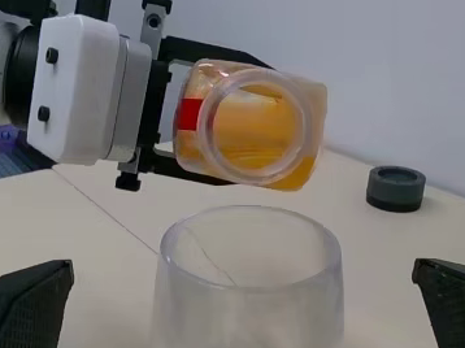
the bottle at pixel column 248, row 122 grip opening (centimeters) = 5.6
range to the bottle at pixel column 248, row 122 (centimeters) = 18.7
